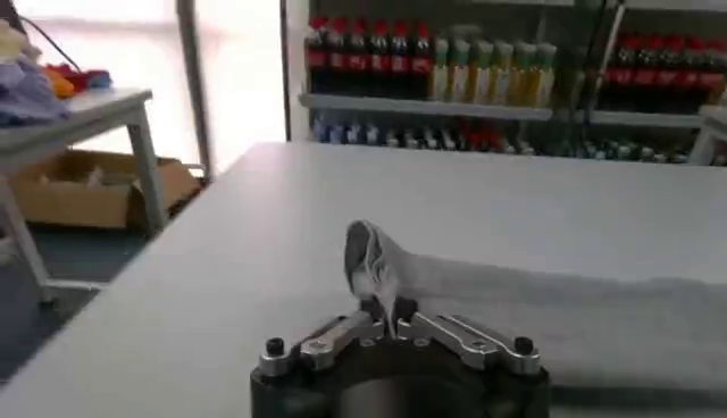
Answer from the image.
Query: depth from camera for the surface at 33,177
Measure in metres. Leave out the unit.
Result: 1.842
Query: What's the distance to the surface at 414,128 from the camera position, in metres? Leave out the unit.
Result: 1.530
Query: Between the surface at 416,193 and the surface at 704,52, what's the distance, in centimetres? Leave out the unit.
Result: 141.6
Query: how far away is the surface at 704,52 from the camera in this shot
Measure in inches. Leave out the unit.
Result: 49.1
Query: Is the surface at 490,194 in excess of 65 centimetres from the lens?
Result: no
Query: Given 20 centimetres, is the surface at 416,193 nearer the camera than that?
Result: no
